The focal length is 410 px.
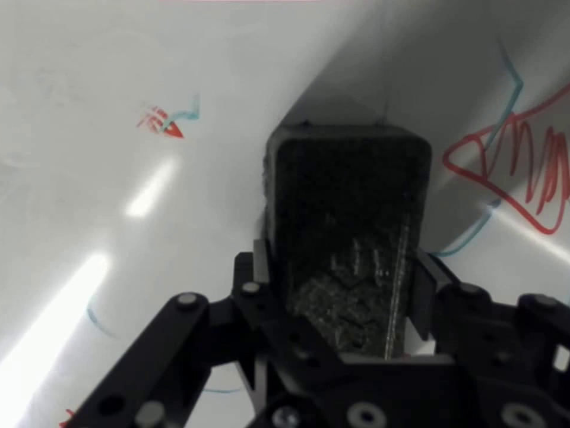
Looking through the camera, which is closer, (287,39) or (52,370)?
(287,39)

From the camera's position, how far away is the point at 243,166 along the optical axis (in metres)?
0.155

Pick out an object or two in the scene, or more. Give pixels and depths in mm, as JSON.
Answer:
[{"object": "black eraser", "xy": [347, 179], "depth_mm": 133}]

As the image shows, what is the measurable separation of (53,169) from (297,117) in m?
0.095

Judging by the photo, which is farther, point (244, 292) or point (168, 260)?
point (168, 260)

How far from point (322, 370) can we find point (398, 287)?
69 millimetres

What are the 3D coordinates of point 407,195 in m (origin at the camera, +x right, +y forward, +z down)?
(0.040, 0.136, -0.006)

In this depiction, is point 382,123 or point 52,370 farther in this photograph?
point 52,370

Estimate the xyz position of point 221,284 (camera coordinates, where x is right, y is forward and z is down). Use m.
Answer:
(-0.027, 0.172, 0.030)

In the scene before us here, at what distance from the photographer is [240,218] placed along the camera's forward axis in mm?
162

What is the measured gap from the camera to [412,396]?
0.283 ft

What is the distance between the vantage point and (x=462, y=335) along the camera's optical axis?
0.100 m

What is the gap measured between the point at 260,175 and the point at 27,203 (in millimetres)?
92

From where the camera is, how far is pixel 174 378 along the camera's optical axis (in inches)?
3.71

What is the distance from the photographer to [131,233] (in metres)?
0.160

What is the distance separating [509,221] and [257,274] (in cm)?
10.8

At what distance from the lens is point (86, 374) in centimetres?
18.4

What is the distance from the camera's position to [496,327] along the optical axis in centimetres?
10.3
